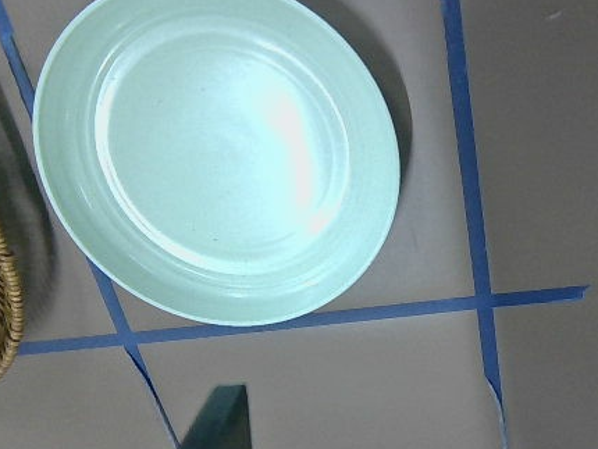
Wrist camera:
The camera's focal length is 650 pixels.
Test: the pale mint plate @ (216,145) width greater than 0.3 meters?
Nope
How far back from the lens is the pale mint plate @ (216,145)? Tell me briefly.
The z-distance from the camera to the pale mint plate @ (216,145) is 360 millimeters.
